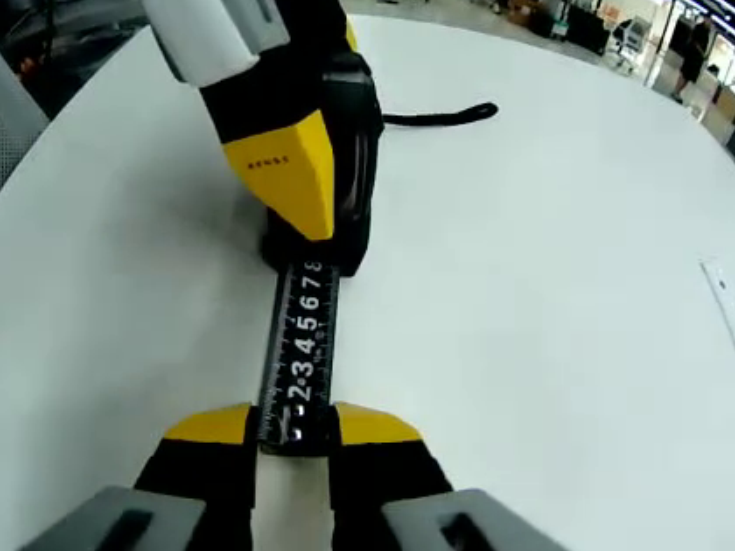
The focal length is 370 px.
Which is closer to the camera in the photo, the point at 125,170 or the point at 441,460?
the point at 441,460

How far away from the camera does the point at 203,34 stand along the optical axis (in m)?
0.06

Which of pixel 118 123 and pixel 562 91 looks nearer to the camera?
pixel 118 123

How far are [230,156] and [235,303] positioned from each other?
0.245 ft

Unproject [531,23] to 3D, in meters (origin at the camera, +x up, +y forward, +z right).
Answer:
(2.859, 3.377, 2.141)

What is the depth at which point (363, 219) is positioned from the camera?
15.0cm

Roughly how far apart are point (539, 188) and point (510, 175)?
0.02 meters

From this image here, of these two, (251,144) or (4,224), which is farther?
(4,224)

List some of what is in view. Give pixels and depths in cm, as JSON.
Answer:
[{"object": "case", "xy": [343, 149], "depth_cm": 13.3}]

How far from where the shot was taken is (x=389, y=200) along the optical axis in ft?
0.68

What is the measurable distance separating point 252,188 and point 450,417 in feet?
0.38

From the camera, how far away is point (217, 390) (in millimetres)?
131

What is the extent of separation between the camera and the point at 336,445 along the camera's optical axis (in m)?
0.09

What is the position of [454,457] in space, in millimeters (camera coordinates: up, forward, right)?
(-72, 133, 37)

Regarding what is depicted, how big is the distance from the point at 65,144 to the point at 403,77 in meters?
0.30

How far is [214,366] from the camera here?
136mm

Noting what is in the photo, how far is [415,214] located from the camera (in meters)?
0.20

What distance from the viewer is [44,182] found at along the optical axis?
172 mm
